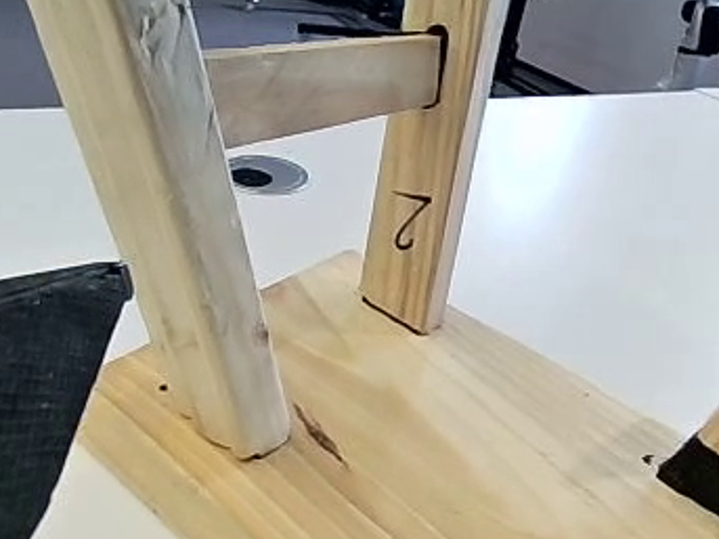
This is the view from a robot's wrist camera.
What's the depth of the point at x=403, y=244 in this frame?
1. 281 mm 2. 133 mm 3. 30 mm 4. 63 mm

1.

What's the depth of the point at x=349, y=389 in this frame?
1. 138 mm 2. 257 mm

2.

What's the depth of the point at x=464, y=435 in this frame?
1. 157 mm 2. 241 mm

2.

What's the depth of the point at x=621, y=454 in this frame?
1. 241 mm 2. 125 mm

1.

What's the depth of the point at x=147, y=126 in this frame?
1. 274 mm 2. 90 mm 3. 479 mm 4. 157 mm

4.

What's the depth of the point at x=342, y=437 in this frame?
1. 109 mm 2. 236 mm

2.

